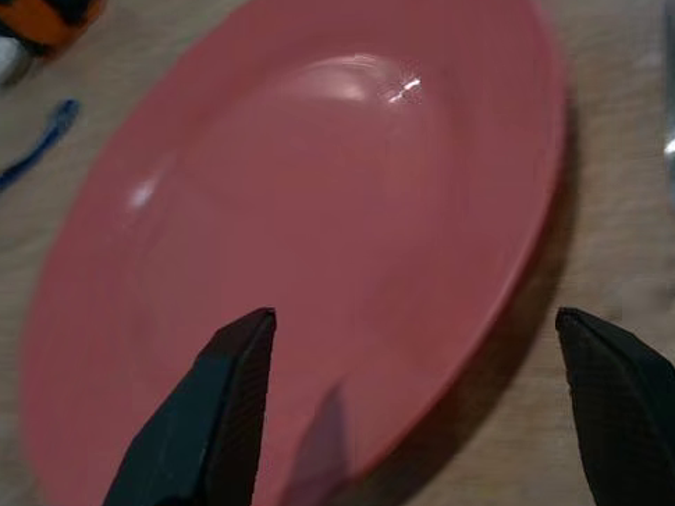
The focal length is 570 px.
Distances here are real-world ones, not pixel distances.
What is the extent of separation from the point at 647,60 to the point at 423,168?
0.061 metres

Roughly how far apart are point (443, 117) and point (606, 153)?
1.85 inches

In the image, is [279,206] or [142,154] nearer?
[279,206]

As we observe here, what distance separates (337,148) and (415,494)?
0.112 meters

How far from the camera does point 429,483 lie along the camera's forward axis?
117 mm

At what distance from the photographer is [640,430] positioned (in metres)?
0.075

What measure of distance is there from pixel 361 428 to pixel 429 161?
7.7 cm

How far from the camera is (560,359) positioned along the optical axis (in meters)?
0.114

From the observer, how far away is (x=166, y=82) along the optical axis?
0.868 ft

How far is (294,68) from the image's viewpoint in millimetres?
228

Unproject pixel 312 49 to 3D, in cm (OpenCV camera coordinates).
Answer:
(-1.0, -8.1, 22.4)

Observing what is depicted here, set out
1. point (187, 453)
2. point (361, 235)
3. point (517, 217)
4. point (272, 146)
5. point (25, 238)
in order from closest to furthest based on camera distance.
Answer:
point (187, 453), point (517, 217), point (361, 235), point (272, 146), point (25, 238)

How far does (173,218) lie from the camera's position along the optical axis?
228 mm

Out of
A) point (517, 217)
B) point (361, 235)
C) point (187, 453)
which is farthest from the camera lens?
point (361, 235)

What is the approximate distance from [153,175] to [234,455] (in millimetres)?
199

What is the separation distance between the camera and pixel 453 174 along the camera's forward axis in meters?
0.146

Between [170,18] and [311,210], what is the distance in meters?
0.275

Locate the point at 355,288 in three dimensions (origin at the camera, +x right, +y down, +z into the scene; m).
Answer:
(0.005, 0.009, 0.149)

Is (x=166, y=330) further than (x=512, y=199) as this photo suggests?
Yes

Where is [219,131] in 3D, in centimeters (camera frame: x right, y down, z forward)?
(-5.0, -5.2, 24.3)

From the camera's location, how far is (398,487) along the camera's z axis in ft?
0.396

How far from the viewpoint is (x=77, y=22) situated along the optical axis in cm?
51.2
